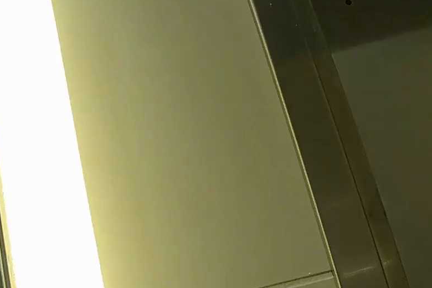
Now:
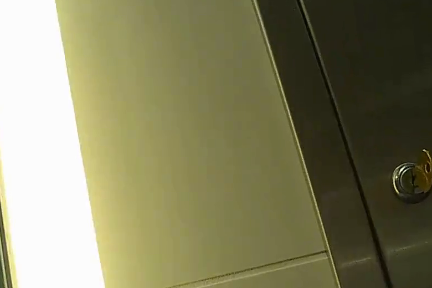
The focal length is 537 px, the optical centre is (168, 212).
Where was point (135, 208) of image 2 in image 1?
[136, 226]
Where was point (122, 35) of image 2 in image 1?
[121, 50]
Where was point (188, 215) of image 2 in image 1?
[190, 233]
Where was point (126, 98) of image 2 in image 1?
[126, 114]
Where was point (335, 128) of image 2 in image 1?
[338, 144]
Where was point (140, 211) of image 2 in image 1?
[142, 229]
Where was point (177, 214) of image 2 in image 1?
[179, 232]
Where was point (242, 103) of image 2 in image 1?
[244, 119]
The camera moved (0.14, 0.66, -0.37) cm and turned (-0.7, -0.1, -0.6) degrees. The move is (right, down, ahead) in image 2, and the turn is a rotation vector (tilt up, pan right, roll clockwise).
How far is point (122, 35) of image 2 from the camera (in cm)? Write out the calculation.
In image 1: (121, 50)
Lens distortion: small
Corrected for the turn = (121, 50) rotated by (0.7, 0.1, 0.6) degrees = (124, 42)
Disparity in y = 42 - 35 = 7 px, too small to triangulate
Estimated depth ≈ 32.6 cm
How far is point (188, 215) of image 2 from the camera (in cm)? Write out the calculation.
In image 1: (190, 233)
Lens distortion: small
Corrected for the turn = (190, 233) rotated by (0.7, 0.1, 0.6) degrees = (191, 227)
Disparity in y = 227 - 215 = 12 px
Pixels from centre = 227 - 212 = 15 px
Depth = (focal length * move down - pixels from centre * move ahead) / disparity = (537 * 0.66 - 15 * (-0.37)) / 12 = (354.42 - (-5.55)) / 12 = 359.97 / 12 = 30.0 cm
